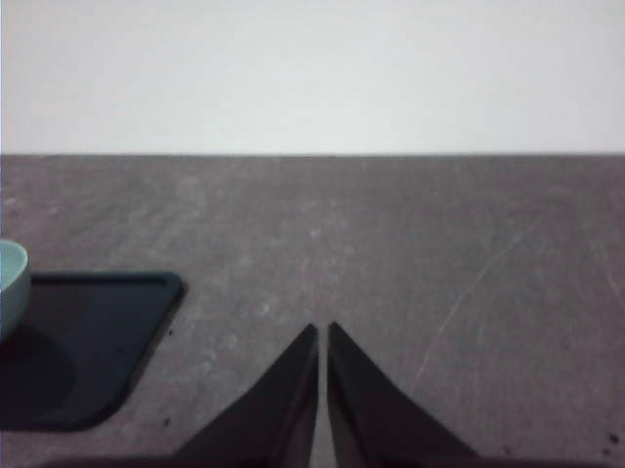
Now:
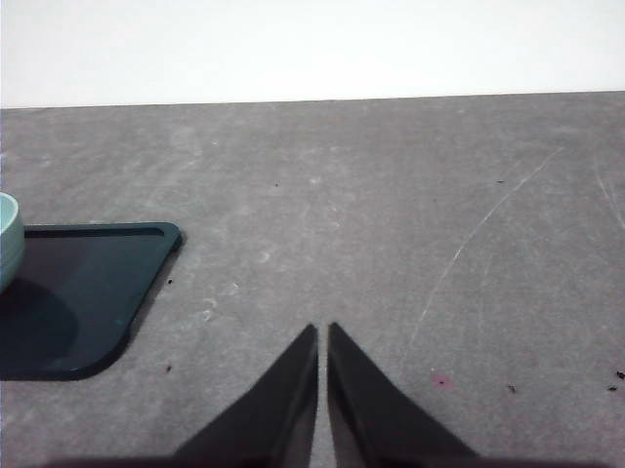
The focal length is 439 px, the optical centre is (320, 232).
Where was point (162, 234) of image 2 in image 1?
[164, 284]
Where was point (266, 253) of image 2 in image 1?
[265, 306]
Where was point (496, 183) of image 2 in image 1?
[490, 241]
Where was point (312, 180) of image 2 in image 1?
[312, 233]
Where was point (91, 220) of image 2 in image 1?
[95, 268]
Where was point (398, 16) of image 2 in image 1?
[397, 80]
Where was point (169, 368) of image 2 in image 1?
[167, 421]
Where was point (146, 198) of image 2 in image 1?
[151, 247]
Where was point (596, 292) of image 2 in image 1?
[588, 353]
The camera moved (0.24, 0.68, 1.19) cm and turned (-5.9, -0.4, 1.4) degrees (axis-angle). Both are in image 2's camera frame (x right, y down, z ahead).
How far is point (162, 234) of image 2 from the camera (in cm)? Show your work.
In image 1: (164, 284)
Lens distortion: small
Corrected for the turn = (164, 284) rotated by (5.9, 0.4, -1.4) degrees = (169, 242)
Parallax in y = 242 − 234 = 8 px, too small to triangulate
Depth by eye ≈ 37.7 cm
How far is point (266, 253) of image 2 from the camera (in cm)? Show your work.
In image 1: (265, 306)
Lens distortion: small
Corrected for the turn = (265, 306) rotated by (5.9, 0.4, -1.4) degrees = (270, 261)
Parallax in y = 261 − 253 = 8 px, too small to triangulate
Depth by eye ≈ 35.4 cm
